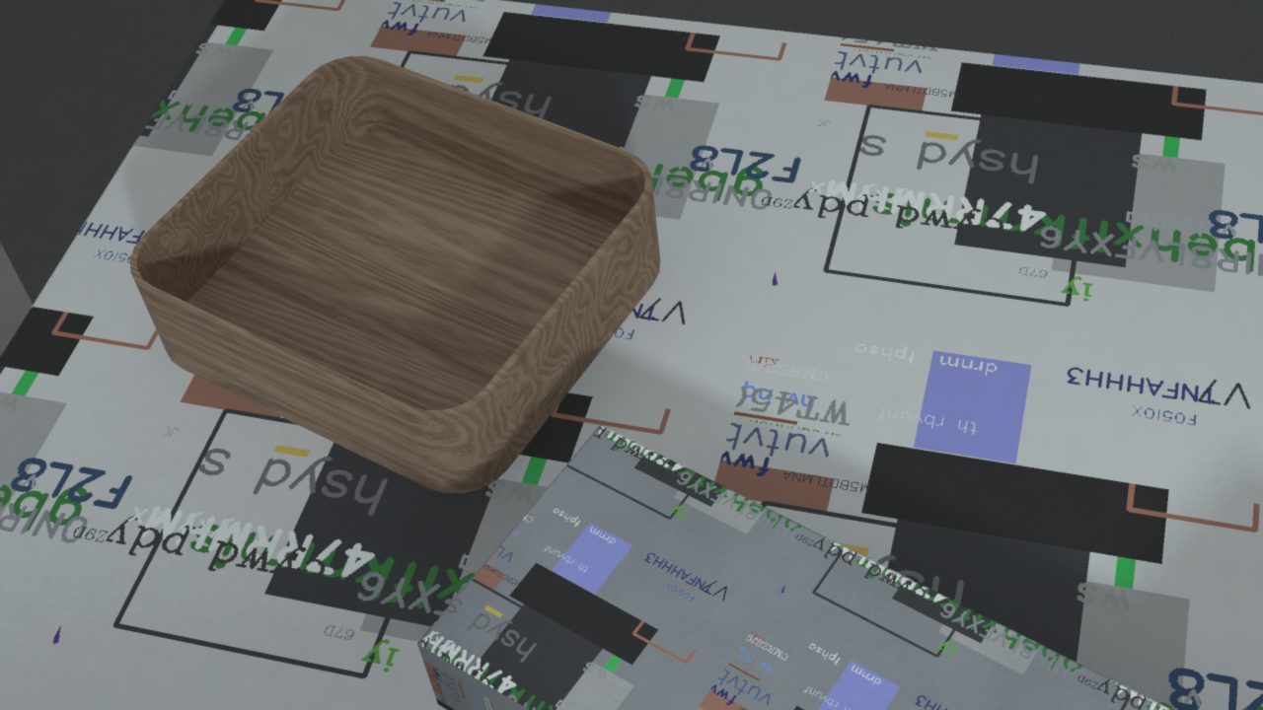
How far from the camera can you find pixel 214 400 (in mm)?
543

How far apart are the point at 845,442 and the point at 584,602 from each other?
106 mm

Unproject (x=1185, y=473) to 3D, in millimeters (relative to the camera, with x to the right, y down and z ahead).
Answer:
(156, 34, 497)

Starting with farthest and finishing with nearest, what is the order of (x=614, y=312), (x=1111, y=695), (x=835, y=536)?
(x=614, y=312), (x=835, y=536), (x=1111, y=695)

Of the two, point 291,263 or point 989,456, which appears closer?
point 989,456

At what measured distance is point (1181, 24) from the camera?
5.721ft

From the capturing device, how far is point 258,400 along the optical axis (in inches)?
21.19

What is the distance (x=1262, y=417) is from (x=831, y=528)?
130 mm

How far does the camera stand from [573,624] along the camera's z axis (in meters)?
0.443

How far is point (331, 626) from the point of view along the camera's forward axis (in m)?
0.488

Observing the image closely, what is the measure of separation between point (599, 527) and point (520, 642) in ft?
0.128

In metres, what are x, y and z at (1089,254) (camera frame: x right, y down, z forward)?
(0.144, -0.031, 0.552)

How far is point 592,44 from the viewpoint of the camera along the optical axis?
2.087 ft

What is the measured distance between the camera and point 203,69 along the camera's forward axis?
25.40 inches

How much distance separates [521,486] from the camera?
51.3 cm

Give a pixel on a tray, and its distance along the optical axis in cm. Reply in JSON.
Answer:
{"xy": [403, 268], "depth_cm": 56.8}

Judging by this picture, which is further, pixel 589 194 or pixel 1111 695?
pixel 589 194

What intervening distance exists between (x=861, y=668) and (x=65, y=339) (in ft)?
0.938
